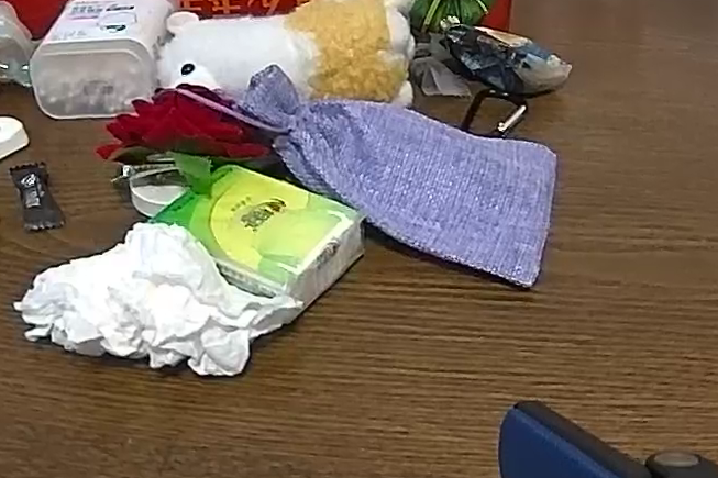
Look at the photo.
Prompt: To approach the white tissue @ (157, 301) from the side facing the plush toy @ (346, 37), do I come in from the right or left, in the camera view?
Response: right

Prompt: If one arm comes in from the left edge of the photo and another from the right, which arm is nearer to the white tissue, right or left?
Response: left

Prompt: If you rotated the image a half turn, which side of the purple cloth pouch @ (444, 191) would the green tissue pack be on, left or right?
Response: right

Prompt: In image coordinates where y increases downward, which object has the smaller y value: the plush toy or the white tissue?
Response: the plush toy

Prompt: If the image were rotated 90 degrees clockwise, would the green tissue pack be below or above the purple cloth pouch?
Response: above

